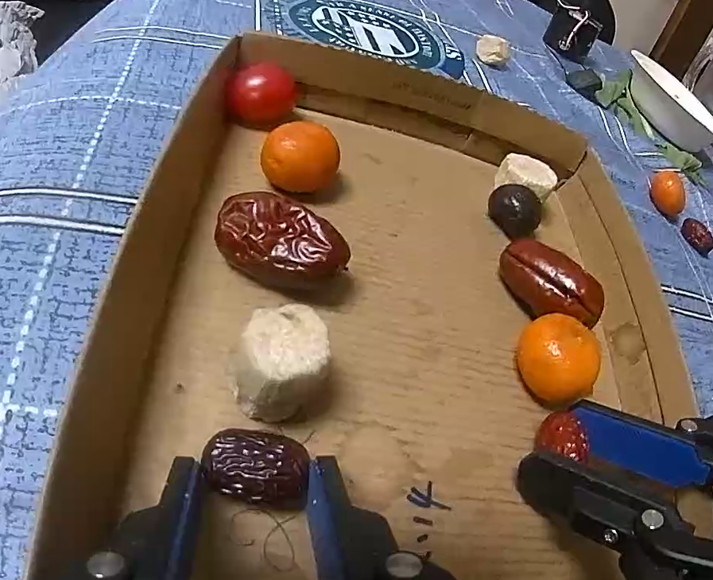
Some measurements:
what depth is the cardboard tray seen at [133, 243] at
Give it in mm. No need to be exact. 119
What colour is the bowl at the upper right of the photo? White
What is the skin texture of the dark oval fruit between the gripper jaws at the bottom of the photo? Wrinkled
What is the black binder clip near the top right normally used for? Holding papers together
